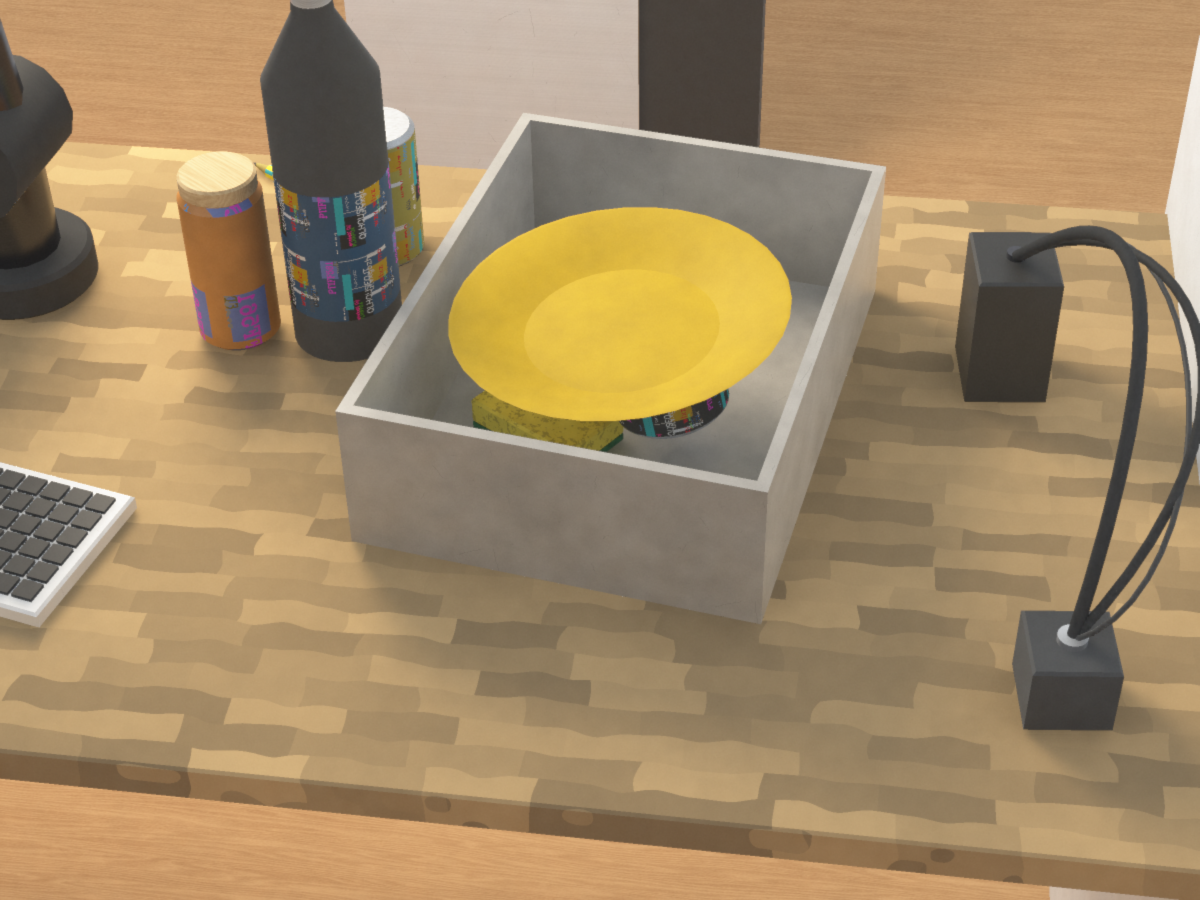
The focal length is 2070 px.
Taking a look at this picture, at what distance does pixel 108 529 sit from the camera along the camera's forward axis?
147.3cm

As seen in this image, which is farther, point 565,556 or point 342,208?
point 342,208

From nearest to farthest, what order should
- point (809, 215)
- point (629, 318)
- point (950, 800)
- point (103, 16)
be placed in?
point (950, 800) → point (629, 318) → point (809, 215) → point (103, 16)

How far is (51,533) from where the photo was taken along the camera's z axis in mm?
1463

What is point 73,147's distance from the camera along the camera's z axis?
74.19 inches

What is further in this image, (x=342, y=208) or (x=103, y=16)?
(x=103, y=16)

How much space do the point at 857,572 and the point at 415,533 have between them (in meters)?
0.311

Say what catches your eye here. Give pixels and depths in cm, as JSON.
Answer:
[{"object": "jar", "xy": [228, 250], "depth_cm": 158.1}]

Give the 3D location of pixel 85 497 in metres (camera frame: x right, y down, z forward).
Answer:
(-0.371, 0.034, 1.492)

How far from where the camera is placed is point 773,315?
4.849ft

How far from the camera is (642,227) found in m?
1.578

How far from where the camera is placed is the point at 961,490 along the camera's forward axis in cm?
151.0

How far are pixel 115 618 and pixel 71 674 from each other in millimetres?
56

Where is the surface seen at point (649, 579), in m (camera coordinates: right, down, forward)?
(0.034, 0.088, 1.413)

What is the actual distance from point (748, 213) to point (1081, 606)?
507 mm

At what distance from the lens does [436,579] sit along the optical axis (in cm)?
144.7

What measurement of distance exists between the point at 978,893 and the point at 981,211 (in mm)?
823

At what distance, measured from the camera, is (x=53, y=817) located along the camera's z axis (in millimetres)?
2333
